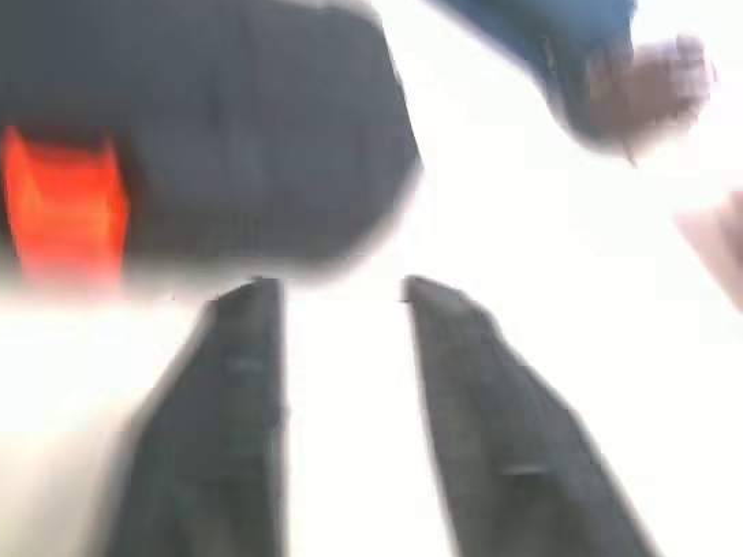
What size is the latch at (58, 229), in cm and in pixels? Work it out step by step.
Actual span ≈ 4.1 cm
Edges: (53, 278), (69, 146)
Span in the image = √((69 − 53)² + (278 − 146)²) = 133 px
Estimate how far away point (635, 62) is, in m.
0.354
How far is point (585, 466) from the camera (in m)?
0.061
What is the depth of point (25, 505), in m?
0.144
